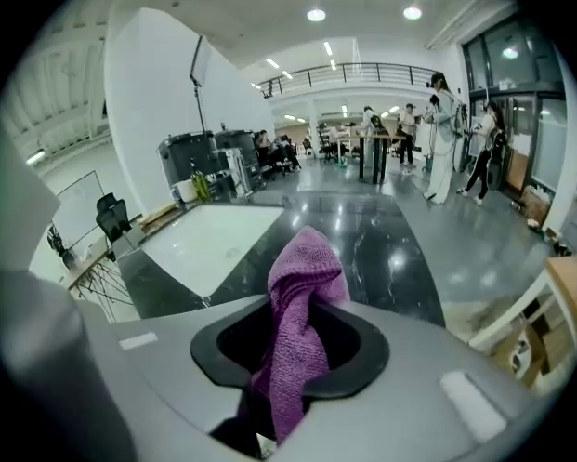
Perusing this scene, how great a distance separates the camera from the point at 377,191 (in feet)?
5.801

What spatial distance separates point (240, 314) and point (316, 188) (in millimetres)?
2272

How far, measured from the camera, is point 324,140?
163.36 inches

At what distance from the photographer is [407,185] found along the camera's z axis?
183.9 centimetres

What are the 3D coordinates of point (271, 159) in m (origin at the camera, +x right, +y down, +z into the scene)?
(-0.385, -1.629, 2.988)

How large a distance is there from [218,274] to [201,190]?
1.679 ft

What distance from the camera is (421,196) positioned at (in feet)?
4.956

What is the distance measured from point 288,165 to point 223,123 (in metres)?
1.544

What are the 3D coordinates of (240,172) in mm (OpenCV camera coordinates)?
(-169, -203, 456)

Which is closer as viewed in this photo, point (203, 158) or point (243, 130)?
point (203, 158)

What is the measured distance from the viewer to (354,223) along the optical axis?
25.9 centimetres

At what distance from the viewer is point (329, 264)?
9.4 centimetres

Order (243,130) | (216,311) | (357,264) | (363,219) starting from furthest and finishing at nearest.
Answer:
1. (243,130)
2. (363,219)
3. (357,264)
4. (216,311)

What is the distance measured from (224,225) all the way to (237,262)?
176mm

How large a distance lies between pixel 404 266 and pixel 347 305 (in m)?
0.140

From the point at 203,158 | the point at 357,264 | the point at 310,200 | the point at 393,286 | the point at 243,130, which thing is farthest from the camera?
the point at 243,130

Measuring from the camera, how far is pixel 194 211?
0.501 m

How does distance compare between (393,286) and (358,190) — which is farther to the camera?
(358,190)

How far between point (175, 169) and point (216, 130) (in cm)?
122.5

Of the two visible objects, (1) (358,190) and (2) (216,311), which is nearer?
(2) (216,311)

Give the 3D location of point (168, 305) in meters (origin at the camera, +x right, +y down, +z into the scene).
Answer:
(-0.173, 0.108, 0.155)

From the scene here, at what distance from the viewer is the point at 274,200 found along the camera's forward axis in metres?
0.435

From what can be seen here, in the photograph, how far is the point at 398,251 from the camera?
7.07 inches
